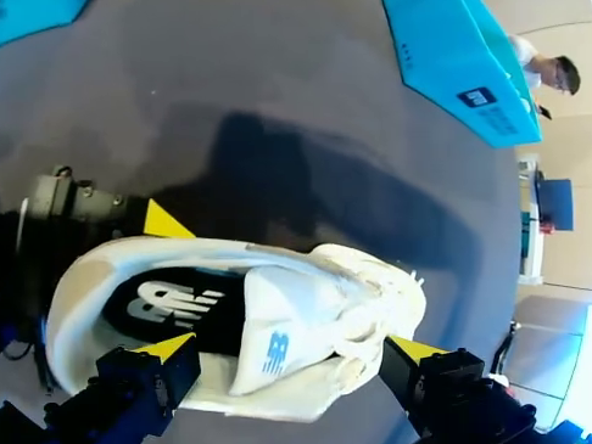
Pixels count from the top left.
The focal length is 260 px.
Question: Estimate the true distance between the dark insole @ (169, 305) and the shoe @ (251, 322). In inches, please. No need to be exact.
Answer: 3 in

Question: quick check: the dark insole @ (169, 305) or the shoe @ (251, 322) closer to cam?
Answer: the shoe

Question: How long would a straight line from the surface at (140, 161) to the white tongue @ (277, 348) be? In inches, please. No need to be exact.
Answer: 6 in

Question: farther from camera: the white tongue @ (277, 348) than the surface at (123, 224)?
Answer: nope

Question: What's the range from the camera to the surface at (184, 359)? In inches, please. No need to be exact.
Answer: 3 in

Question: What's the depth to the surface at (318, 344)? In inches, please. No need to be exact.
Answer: 5 in

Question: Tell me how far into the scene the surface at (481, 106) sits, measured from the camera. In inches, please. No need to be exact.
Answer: 12 in

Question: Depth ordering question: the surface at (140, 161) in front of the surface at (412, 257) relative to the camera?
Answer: yep

